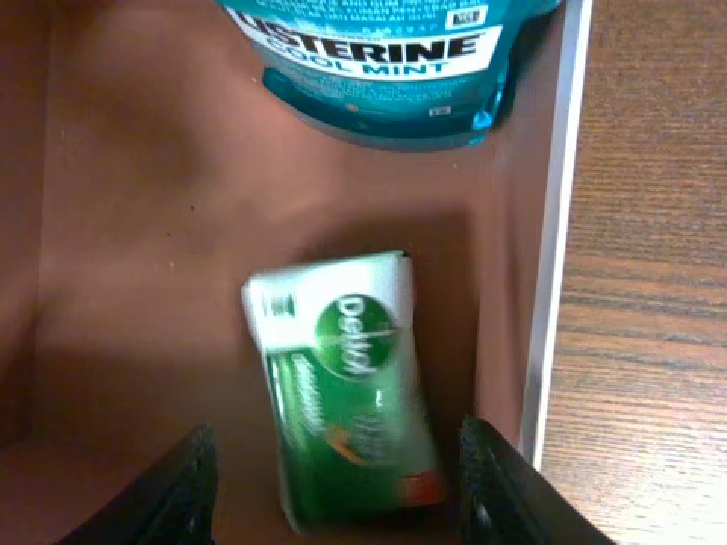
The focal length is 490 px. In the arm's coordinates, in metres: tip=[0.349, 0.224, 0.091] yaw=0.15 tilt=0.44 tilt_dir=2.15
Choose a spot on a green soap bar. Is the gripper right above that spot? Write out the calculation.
Green soap bar: pixel (329, 309)
Where the gripper would land: (364, 363)
Error right in the picture ~ -0.012 m
Error up in the picture ~ 0.019 m
Picture right, in the arm's axes = (cos(yaw), sin(yaw)) = (cos(0.15), sin(0.15)) = (0.989, 0.149)
Picture up, in the arm's axes = (-sin(yaw), cos(yaw)) = (-0.149, 0.989)
Move = error right * picture right + error up * picture up = -0.012 * (0.989, 0.149) + 0.019 * (-0.149, 0.989) = (-0.015, 0.017) m
Target = tip + move = (0.349, 0.224) + (-0.015, 0.017) = (0.334, 0.241) m
Length of the move = sqrt((-0.015)**2 + 0.017**2) = 0.023 m
Lined up (within 0.02 m)? 0.023 >= 0.02, so no
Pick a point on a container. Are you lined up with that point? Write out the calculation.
Container: pixel (84, 176)
Where the gripper would land: (364, 363)
Error right in the picture ~ -0.127 m
Error up in the picture ~ 0.073 m
Picture right, in the arm's axes = (cos(yaw), sin(yaw)) = (cos(0.15), sin(0.15)) = (0.989, 0.149)
Picture up, in the arm's axes = (-sin(yaw), cos(yaw)) = (-0.149, 0.989)
Move = error right * picture right + error up * picture up = -0.127 * (0.989, 0.149) + 0.073 * (-0.149, 0.989) = (-0.136, 0.053) m
Target = tip + move = (0.349, 0.224) + (-0.136, 0.053) = (0.213, 0.277) m
Length of the move = sqrt((-0.136)**2 + 0.053**2) = 0.146 m
Lined up (within 0.02 m)? 0.146 >= 0.02, so no
